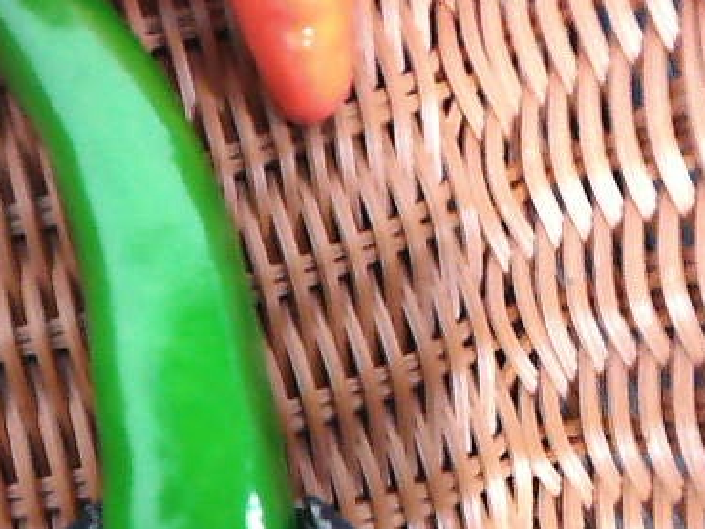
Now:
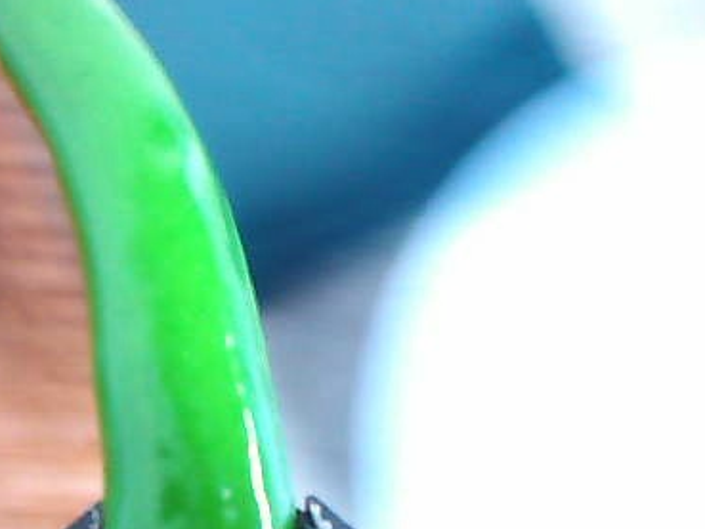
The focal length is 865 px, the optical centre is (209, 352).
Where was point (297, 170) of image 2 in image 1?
out of view
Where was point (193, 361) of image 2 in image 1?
moved
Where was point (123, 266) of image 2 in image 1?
moved
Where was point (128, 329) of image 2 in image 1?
moved
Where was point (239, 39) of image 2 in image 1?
out of view
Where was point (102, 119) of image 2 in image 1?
moved
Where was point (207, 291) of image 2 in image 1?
moved
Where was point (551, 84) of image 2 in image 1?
out of view
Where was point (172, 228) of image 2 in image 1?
moved
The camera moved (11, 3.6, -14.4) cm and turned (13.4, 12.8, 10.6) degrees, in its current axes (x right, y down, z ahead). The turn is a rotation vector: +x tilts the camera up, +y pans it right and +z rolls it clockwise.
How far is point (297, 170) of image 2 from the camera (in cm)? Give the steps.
In image 1: out of view, so can't triangulate
Depth ≈ 35.4 cm
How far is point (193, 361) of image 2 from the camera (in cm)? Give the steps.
In image 1: it moved, so can't triangulate
Depth ≈ 11.1 cm
